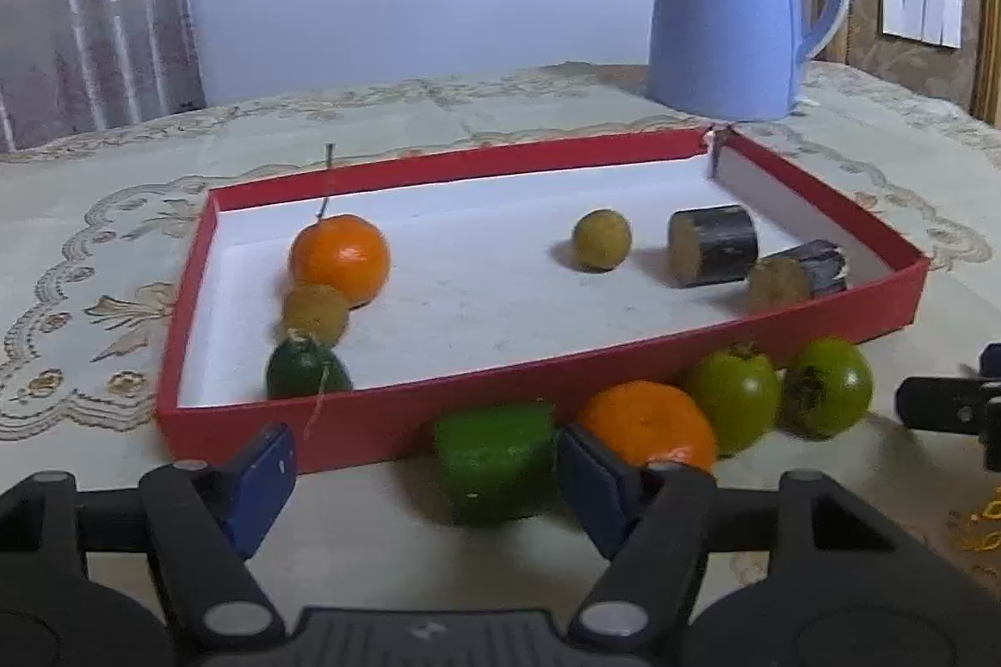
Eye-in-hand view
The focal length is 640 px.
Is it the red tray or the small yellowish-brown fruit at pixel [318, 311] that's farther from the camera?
red tray
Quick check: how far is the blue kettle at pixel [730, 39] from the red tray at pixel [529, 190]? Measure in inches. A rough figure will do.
12
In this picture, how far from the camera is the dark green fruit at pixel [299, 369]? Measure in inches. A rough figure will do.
7
